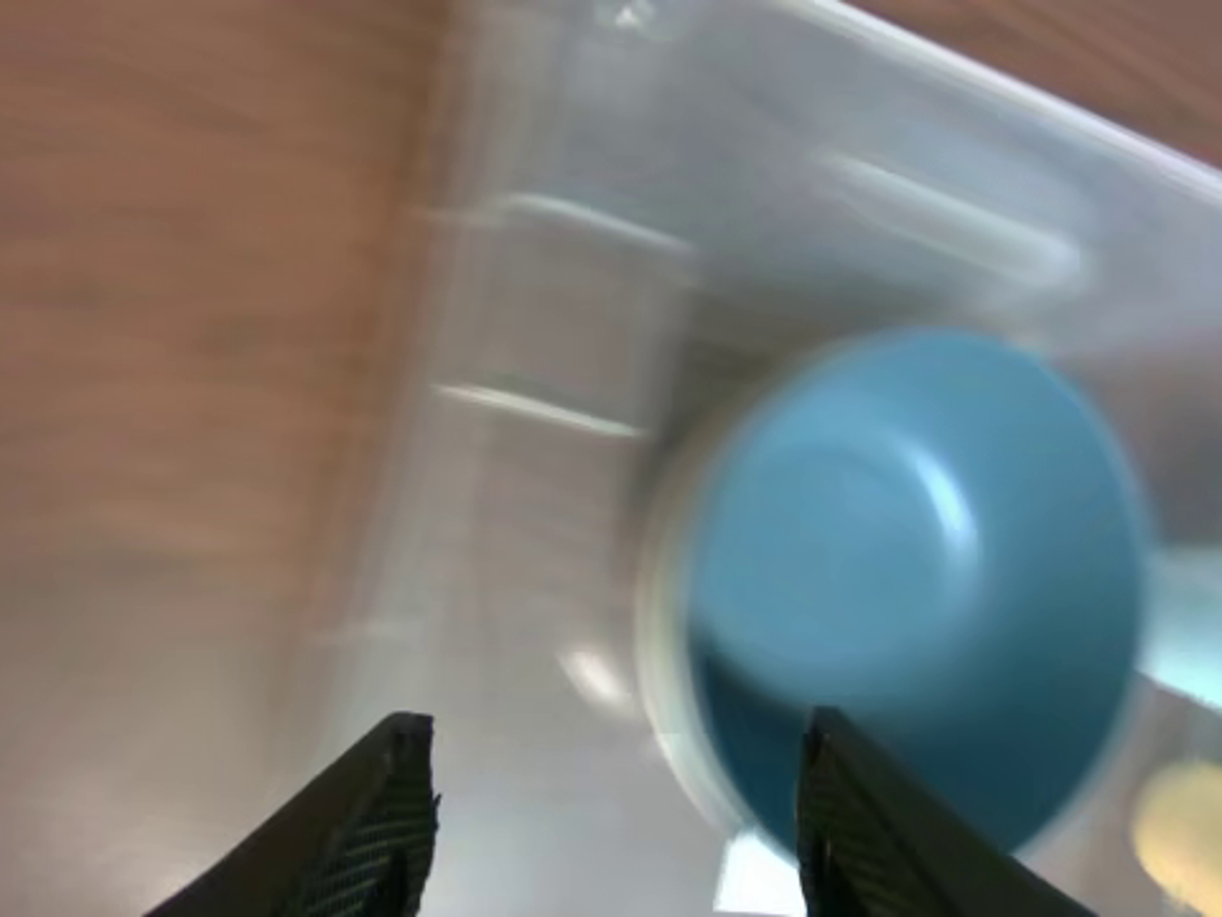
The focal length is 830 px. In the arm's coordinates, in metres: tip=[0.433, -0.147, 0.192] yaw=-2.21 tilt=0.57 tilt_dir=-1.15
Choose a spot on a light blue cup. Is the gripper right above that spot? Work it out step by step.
Light blue cup: pixel (922, 543)
Where the gripper would land: (416, 573)
Gap right in the image: about 0.181 m
Gap up in the image: about 0.011 m
Image right, in the arm's axes = (cos(yaw), sin(yaw)) = (cos(-2.21), sin(-2.21)) = (-0.597, -0.803)
Image up, in the arm's axes = (-sin(yaw), cos(yaw)) = (0.803, -0.597)
Move = gap right * image right + gap up * image up = 0.181 * (-0.597, -0.803) + 0.011 * (0.803, -0.597) = (-0.099, -0.152) m
New position = tip + move = (0.433, -0.147) + (-0.099, -0.152) = (0.334, -0.299) m
Distance to move = sqrt((-0.099)^2 + (-0.152)^2) = 0.181 m
Lined up (within 0.02 m)? 0.181 >= 0.02, so no
